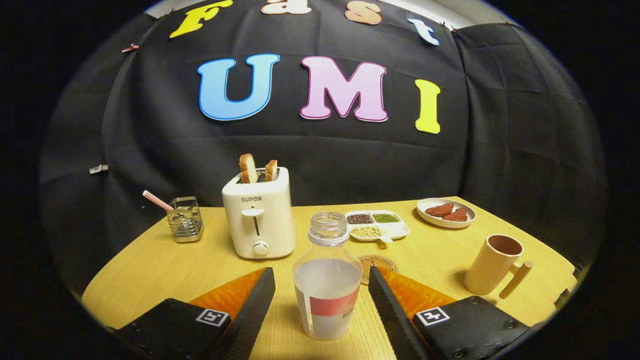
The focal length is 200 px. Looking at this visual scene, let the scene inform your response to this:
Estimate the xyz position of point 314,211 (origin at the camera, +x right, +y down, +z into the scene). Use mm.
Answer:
(-16, 109, 590)

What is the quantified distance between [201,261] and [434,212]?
62.3 cm

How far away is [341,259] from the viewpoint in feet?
0.438

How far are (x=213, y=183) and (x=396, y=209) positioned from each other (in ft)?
2.094

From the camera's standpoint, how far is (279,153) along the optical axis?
67.1cm

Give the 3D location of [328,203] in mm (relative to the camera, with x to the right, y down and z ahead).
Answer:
(31, 104, 750)

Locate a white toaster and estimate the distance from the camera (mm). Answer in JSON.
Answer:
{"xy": [258, 219], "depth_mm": 314}

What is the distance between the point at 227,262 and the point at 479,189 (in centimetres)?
119.3

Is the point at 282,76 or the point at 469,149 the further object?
the point at 469,149

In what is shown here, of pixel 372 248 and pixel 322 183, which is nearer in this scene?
pixel 372 248

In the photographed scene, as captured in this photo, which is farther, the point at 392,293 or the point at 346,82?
the point at 346,82

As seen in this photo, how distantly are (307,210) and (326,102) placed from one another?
443 mm

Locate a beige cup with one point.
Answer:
(493, 264)

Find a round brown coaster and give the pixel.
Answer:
(381,264)

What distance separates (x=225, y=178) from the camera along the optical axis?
2.100 feet

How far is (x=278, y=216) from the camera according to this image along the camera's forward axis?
1.072 ft

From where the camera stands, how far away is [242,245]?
32.2 cm

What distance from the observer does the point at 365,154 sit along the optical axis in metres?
0.741

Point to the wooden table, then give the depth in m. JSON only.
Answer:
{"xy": [177, 267], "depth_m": 0.271}

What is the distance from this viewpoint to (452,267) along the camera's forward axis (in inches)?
10.86

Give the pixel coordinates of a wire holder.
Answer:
(185, 219)

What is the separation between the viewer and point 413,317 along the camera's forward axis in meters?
0.061

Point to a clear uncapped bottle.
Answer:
[327, 278]
